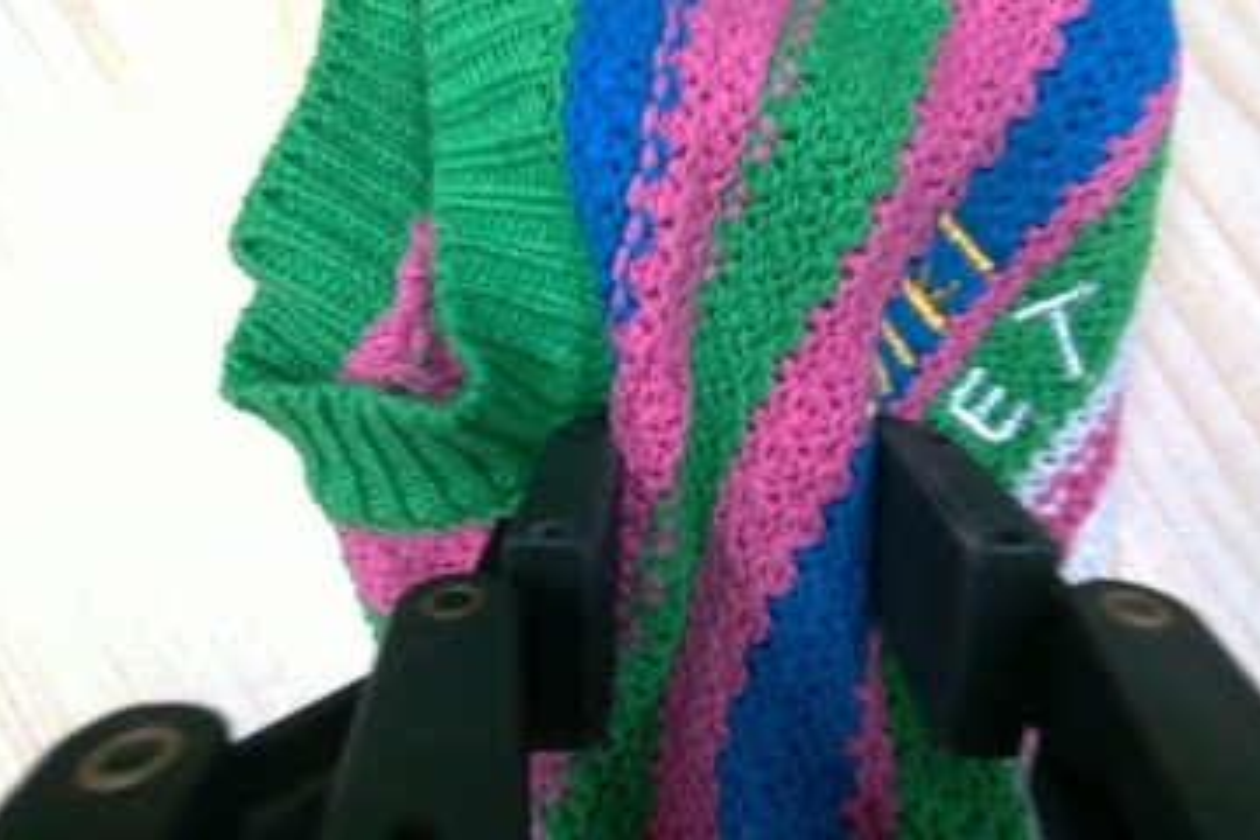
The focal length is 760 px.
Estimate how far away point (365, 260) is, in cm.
9.7
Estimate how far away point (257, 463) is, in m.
0.116
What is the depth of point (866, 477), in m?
0.087
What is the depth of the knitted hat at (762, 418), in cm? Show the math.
Physical span ≈ 10.6 cm
Edge pixels: (264, 418), (1118, 418)
Apparent span = 1118 - 264 = 854 px
Distance from the camera = focal length * physical span / apparent span = 760 * 10.6 / 854 = 9.4 cm
